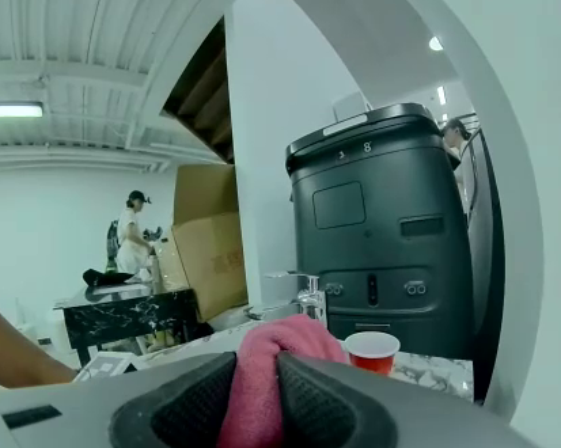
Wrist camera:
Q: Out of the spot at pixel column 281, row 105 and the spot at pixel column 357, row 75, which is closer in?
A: the spot at pixel column 281, row 105
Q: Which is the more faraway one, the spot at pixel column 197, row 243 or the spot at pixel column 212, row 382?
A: the spot at pixel column 197, row 243
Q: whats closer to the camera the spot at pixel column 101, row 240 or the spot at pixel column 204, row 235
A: the spot at pixel column 204, row 235
